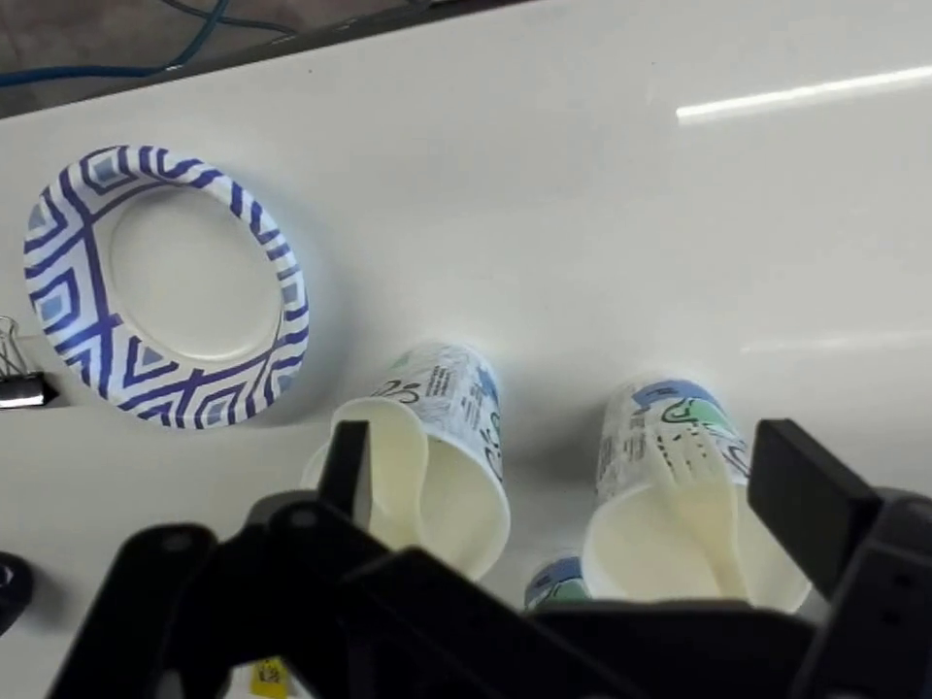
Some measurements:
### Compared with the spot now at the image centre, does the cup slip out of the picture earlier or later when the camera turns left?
earlier

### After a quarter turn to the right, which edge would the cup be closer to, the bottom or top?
bottom

